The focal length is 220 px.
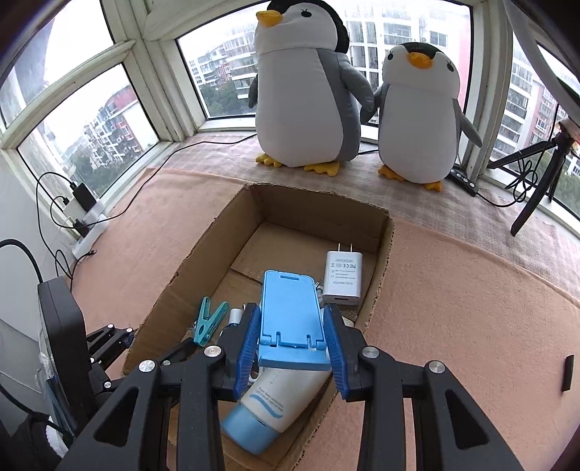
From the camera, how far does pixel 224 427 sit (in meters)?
0.130

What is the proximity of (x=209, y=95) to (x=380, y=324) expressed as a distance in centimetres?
65.0

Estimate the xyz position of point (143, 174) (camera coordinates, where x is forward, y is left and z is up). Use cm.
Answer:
(47.4, 39.3, 20.5)

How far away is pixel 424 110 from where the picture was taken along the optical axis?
0.655 ft

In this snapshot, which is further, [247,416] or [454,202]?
[454,202]

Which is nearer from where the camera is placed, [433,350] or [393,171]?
[433,350]

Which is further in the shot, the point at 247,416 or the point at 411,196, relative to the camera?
the point at 411,196

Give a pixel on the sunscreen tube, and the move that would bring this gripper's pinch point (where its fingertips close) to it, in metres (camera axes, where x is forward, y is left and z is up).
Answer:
(276,402), offset (0.011, 0.012, -0.077)

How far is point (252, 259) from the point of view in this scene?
259 millimetres

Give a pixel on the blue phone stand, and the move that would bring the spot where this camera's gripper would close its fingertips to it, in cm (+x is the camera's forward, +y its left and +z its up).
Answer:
[290, 318], offset (-1.5, 0.1, 0.1)

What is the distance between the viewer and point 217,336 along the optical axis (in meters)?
0.212

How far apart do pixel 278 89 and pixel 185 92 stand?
0.384 metres

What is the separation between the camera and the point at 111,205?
43.0 centimetres

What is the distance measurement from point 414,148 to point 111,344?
42.6cm

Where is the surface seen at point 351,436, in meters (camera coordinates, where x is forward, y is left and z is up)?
(0.142, -0.053, -0.164)

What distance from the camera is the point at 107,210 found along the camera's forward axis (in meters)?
0.420

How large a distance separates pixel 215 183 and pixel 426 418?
1.348 feet

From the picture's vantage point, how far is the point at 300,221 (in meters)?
0.258

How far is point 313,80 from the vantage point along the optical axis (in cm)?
23.1
